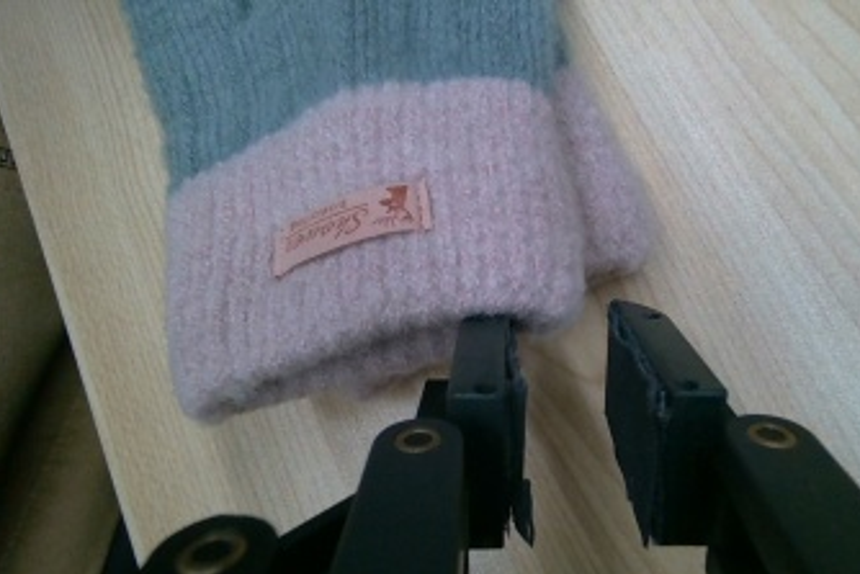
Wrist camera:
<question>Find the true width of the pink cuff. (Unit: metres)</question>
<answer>around 0.088 metres</answer>
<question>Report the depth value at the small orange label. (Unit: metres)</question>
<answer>around 0.112 metres</answer>
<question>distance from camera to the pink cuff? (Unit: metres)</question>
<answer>around 0.110 metres</answer>
